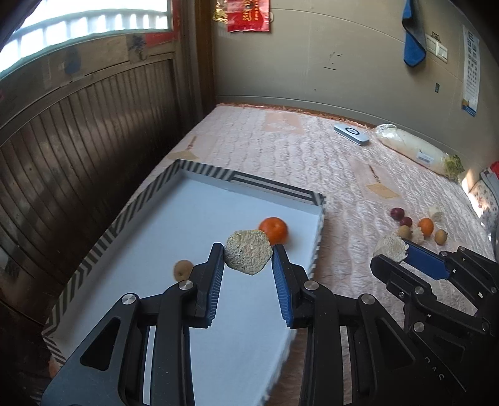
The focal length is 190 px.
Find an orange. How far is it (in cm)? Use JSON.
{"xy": [274, 227], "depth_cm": 20.0}
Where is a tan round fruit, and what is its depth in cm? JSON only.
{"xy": [182, 268], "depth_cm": 17.4}
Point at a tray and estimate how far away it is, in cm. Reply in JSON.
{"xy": [195, 205], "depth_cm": 26.1}
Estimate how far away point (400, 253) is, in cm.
10.9
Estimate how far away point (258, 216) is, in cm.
24.7
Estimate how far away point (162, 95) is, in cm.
45.9
